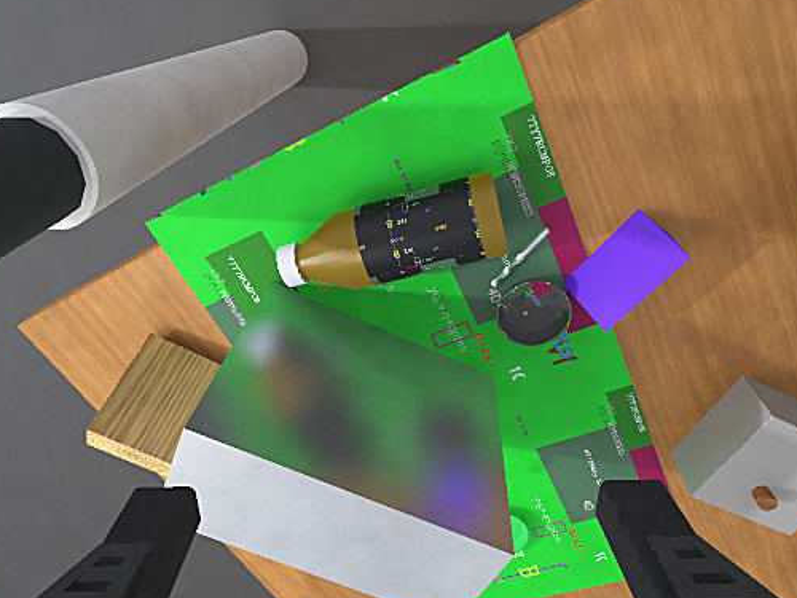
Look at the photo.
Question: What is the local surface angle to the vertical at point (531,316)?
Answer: 90 deg

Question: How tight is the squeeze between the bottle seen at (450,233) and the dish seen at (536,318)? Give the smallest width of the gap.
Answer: 0.035 m

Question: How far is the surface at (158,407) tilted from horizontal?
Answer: 67 deg

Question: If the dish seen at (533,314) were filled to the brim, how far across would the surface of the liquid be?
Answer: 0.053 m

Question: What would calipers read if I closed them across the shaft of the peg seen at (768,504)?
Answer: 0.014 m

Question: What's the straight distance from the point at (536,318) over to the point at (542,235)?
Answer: 0.069 m

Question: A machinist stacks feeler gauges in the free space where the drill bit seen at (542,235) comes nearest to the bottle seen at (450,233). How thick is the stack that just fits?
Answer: 0.023 m

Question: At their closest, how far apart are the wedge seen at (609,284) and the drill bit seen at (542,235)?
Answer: 0.037 m

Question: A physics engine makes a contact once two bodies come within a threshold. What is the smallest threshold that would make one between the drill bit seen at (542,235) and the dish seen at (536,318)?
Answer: 0.007 m

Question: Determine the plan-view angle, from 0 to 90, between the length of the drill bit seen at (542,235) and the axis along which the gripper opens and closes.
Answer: 52 deg

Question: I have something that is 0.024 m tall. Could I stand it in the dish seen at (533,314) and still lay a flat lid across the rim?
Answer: no

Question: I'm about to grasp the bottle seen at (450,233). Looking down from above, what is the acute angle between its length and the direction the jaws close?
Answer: 16 deg

